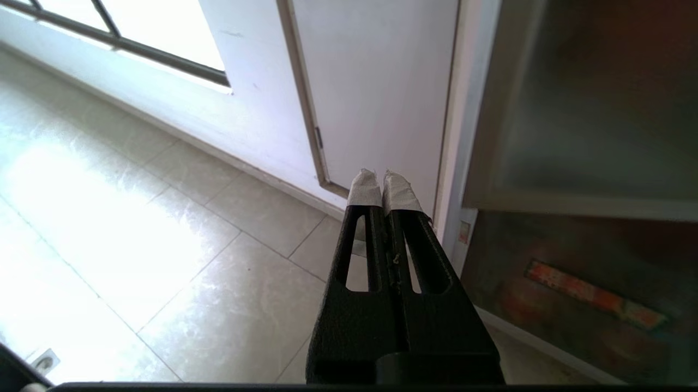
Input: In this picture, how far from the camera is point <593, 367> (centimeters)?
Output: 93.1
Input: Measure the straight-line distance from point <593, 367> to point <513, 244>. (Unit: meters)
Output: 0.458
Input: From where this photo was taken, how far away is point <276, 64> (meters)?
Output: 1.180
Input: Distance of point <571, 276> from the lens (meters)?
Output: 0.763
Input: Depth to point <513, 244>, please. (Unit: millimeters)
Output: 808
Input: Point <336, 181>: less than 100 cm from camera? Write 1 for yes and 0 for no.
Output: 0
